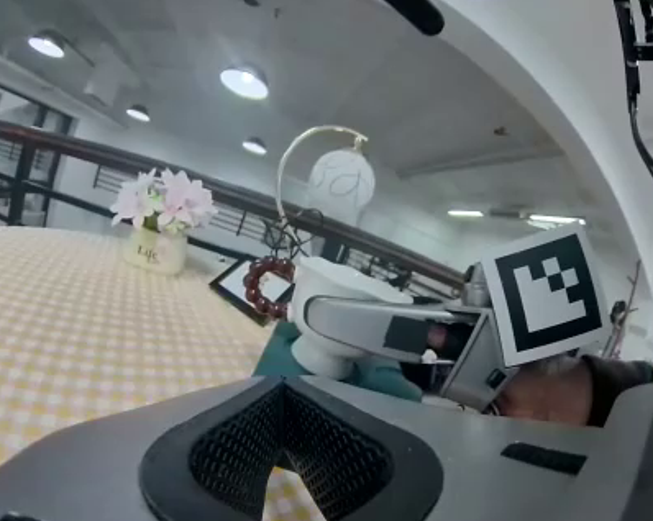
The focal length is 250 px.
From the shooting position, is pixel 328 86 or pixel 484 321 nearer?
pixel 484 321

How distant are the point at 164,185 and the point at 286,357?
33.5cm

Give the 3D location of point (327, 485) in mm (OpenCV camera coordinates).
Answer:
(4, 78, 70)

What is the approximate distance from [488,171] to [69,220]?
25.610 ft

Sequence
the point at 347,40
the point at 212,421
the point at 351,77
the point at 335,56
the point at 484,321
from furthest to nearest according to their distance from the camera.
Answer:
the point at 351,77
the point at 335,56
the point at 347,40
the point at 484,321
the point at 212,421

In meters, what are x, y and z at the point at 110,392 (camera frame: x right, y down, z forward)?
(-0.162, 0.106, 0.135)

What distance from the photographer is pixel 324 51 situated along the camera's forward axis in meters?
2.495

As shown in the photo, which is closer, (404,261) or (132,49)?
(404,261)

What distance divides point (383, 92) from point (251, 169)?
10.253 ft

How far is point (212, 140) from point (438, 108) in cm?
430.8

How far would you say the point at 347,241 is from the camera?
89.5 cm

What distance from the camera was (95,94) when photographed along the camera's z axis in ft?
7.853

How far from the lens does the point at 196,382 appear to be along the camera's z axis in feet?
0.652

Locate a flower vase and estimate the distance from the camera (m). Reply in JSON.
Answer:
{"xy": [159, 218], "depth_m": 0.318}

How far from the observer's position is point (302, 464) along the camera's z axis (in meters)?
0.082

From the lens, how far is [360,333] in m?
0.155

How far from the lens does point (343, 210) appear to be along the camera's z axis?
1.507 feet

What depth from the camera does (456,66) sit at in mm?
2215
